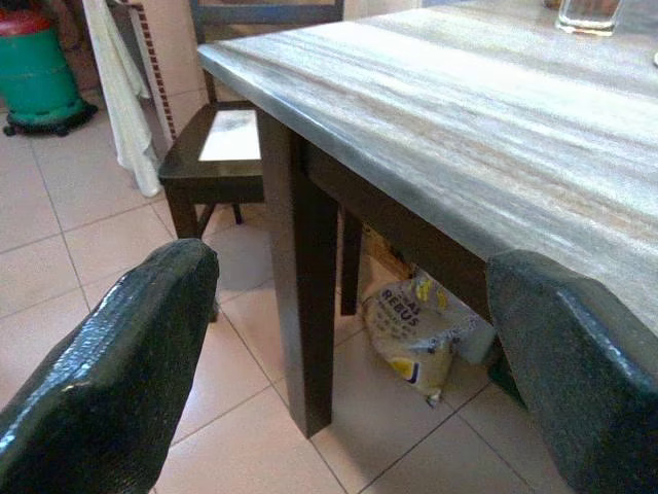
Input: distance camera the point at [172, 252]
Roughly is fine.
Output: 3 in from the camera.
Input: Depth of the point at [581, 470] from the viewer? Roughly is fine.
Output: 3 in.
Input: Let me know the depth of the point at [467, 53]. Roughly is fine.
Output: The depth is 15 in.
Input: Work out how far the point at [549, 204] is from the camera's viewpoint. Roughly is fine.
Output: It's roughly 8 in from the lens.
Input: Distance of the point at [629, 243] from the lens? Roughly is fine.
Output: About 7 in from the camera.
Input: What's the camera depth reading for the point at [330, 78]? Roughly is fine.
Output: Estimated at 13 in.
